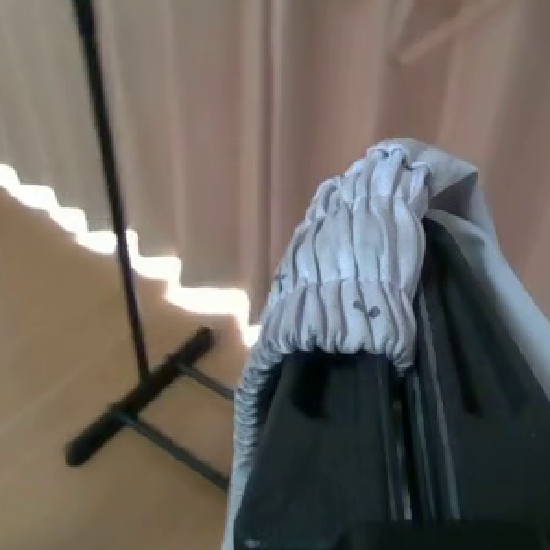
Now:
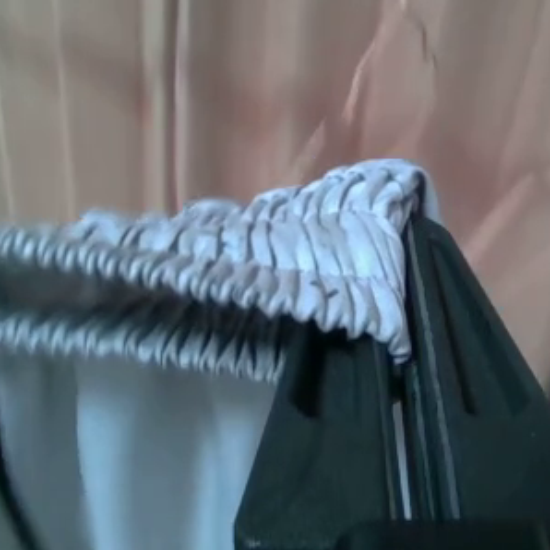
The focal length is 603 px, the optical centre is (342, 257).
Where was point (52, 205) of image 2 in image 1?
[156, 82]
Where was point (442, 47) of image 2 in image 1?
out of view
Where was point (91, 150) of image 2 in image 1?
[191, 21]
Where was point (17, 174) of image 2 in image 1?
[122, 51]
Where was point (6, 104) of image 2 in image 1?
out of view
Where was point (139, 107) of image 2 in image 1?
out of view
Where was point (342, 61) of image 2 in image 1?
out of view
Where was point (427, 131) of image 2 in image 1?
out of view
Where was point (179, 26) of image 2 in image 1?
out of view
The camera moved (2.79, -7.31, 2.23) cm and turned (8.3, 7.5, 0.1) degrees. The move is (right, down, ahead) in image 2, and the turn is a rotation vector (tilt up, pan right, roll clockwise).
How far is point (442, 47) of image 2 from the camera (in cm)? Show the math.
Match in image 1: out of view, so can't triangulate
Depth ≈ 74.3 cm
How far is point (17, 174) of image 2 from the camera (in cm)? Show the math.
Match in image 1: (122, 51)
Lens distortion: small
Corrected for the turn = (122, 51) rotated by (-8.3, -7.5, -0.1) degrees = (38, 136)
Disparity in y = 136 - 174 = -38 px
Pixels from centre = 136 - 257 = -121 px
Depth = (focal length · move down - pixels from centre · move ahead) / disparity = (603 · (-7.31) - (-121) · 2.23) / (-38) = (-4407.93 - (-269.83)) / (-38) = -4138.1 / (-38) = 108.9 cm
